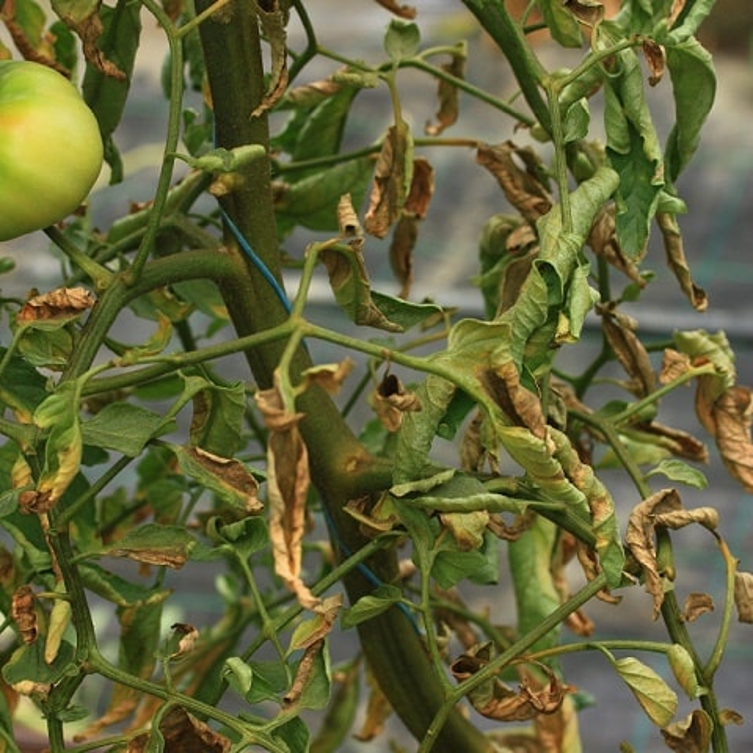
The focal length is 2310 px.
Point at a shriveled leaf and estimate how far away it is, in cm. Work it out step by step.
Position in the image: (286, 490)
Edges: (276, 375), (301, 604)
Span in pixels = √((301 - 276)² + (604 - 375)²) = 230 px
Real span ≈ 8.2 cm
Depth = focal length × real span / span in pixels = 2310 × 8.2 / 230 = 82.4 cm
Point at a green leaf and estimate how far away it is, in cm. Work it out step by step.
Position in the image: (632, 154)
Edges: (625, 50), (640, 258)
Span in pixels = √((640 - 625)² + (258 - 50)²) = 209 px
Real span ≈ 8.6 cm
Depth = focal length × real span / span in pixels = 2310 × 8.6 / 209 = 95.1 cm
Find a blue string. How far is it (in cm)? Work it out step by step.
Position in the image: (289, 308)
Edges: (220, 207), (418, 631)
Span in pixels = √((418 - 220)² + (631 - 207)²) = 468 px
Real span ≈ 20.3 cm
Depth = focal length × real span / span in pixels = 2310 × 20.3 / 468 = 100.2 cm
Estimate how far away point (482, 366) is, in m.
0.870
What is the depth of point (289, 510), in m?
0.826
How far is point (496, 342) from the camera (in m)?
0.868
